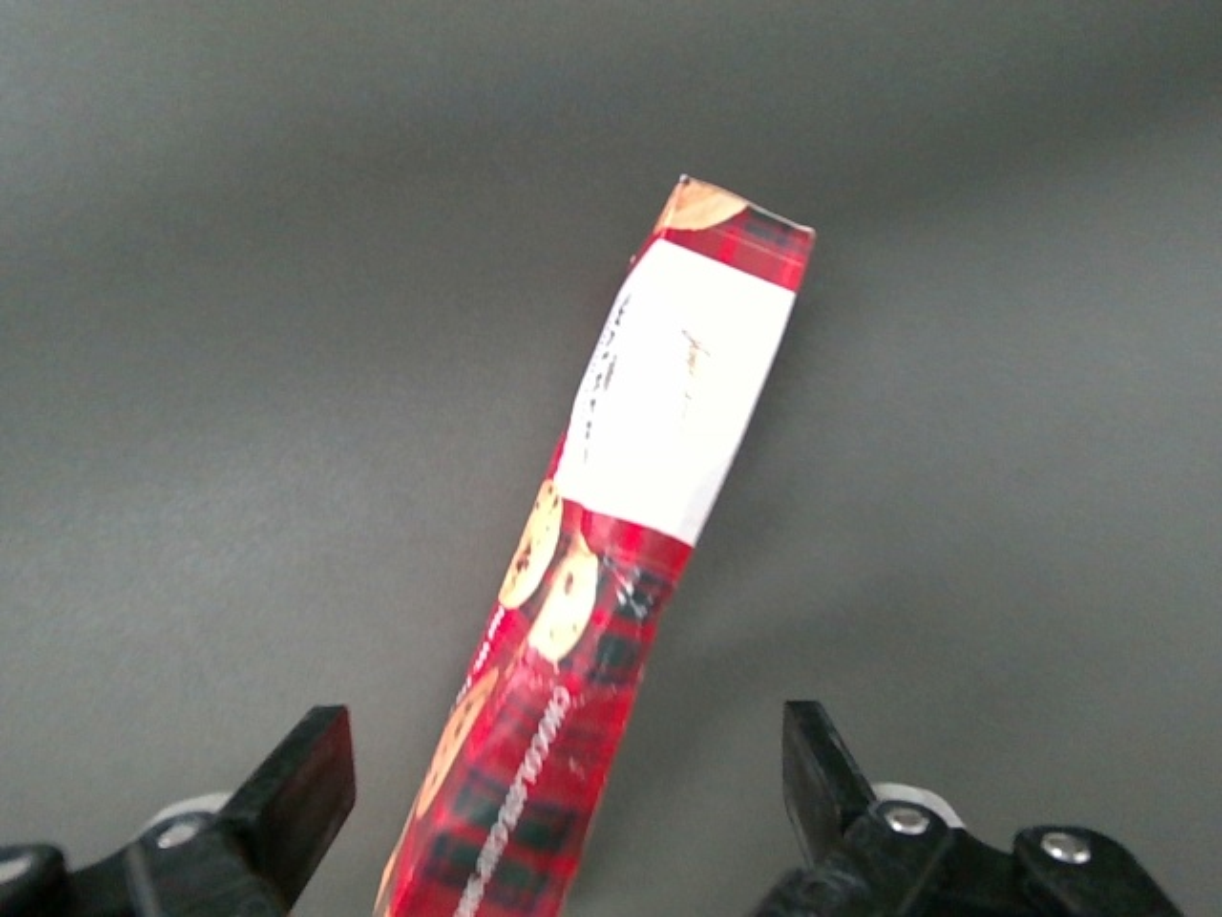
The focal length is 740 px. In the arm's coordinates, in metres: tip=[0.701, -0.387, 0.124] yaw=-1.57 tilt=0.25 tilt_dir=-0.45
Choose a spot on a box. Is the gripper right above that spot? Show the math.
Box: pixel (611, 574)
Going straight down, the gripper lands at: (556, 672)
Error right in the image ≈ 0.015 m
Error up in the image ≈ 0.025 m
Image right, in the arm's axes = (cos(yaw), sin(yaw)) = (cos(-1.57), sin(-1.57)) = (0.001, -1.000)
Image up, in the arm's axes = (-sin(yaw), cos(yaw)) = (1.000, 0.001)
Move = error right × image right + error up × image up = 0.015 × (0.001, -1.000) + 0.025 × (1.000, 0.001) = (0.025, -0.015) m
New position = tip + move = (0.701, -0.387) + (0.025, -0.015) = (0.726, -0.402) m
Length of the move = √(0.025² + (-0.015)²) = 0.029 m
Lined up (within 0.02 m)? 0.029 ≥ 0.02, so no
